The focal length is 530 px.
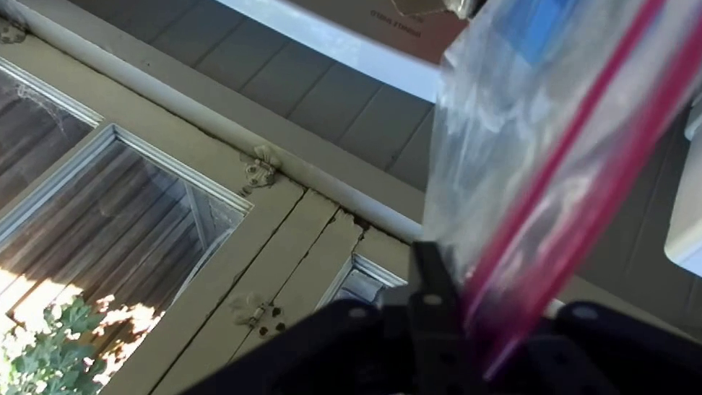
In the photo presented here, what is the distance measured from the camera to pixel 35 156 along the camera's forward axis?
2.359 feet

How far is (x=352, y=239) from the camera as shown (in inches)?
26.42

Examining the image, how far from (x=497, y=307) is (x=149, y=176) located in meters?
0.700

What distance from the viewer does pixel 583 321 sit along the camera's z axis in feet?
0.382

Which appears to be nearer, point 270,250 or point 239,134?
point 270,250

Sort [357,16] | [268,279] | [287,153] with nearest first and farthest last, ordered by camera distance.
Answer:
[357,16], [268,279], [287,153]

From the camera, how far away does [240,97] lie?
0.709m

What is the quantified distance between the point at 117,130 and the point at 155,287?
0.751ft

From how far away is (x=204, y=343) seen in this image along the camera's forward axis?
22.67 inches

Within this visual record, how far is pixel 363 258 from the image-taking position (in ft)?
2.173

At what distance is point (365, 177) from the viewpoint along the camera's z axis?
66.6 centimetres

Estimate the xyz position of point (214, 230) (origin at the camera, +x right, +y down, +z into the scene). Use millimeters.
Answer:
(-187, 46, 716)

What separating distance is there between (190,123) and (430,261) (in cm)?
64.6

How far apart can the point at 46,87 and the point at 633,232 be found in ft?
2.712

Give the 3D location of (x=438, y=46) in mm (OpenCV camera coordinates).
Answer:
(75, -131, 469)

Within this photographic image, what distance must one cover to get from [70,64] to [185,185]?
9.90 inches

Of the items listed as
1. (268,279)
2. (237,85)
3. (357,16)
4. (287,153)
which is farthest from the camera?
(237,85)

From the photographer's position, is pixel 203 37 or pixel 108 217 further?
pixel 203 37

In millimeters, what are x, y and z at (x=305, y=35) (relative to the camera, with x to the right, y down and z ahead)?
(-44, -156, 517)

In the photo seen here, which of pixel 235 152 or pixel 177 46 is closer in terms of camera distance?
pixel 235 152

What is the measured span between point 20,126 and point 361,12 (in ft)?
1.788

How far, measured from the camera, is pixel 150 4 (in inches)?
33.38

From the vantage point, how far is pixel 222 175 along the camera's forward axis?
699 mm
